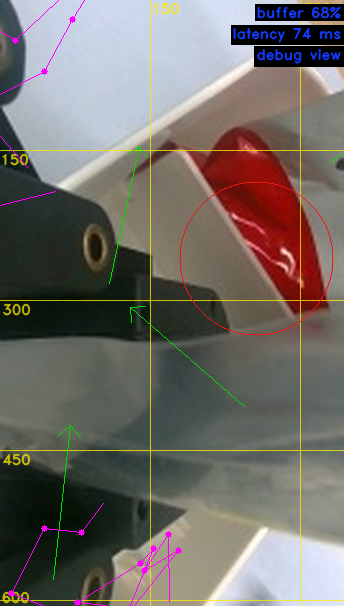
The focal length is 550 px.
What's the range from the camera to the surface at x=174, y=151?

approximately 7.7 inches

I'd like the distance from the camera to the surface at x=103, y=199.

approximately 9.5 inches

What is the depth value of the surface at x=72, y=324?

approximately 3.5 inches

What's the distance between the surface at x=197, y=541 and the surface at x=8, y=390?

approximately 6.1 inches

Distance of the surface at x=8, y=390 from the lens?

approximately 3.4 inches

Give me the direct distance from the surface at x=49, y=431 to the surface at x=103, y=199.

approximately 6.7 inches

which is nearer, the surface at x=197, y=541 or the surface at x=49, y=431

the surface at x=49, y=431

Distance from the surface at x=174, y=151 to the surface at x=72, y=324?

approximately 4.8 inches

